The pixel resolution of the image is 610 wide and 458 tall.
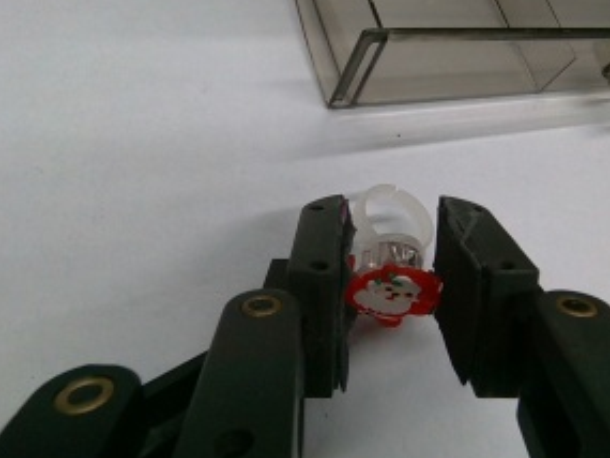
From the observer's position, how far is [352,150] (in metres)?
0.13

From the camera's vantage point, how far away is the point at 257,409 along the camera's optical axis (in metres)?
0.05

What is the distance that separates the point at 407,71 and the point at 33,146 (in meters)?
0.09

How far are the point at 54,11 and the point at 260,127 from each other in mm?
60

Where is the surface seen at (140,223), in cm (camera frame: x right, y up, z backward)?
(-3.7, 0.1, -11.0)

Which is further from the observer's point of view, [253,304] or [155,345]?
[155,345]

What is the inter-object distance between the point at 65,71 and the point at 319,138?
65 mm

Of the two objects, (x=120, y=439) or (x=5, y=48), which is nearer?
(x=120, y=439)

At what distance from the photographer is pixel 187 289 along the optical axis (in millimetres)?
106

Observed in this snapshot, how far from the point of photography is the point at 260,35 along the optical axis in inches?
5.47

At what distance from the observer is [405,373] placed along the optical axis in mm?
108

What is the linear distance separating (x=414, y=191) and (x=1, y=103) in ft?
0.34

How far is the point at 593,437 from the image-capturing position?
4.9 cm

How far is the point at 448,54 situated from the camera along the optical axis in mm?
118

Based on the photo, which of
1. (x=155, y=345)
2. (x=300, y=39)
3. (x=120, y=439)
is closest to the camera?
(x=120, y=439)

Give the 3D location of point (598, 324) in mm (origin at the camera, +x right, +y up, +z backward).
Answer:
(42, -14, -62)

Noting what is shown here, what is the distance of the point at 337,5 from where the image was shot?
0.432 ft

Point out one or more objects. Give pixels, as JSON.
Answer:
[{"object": "small toy ring", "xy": [392, 275]}]
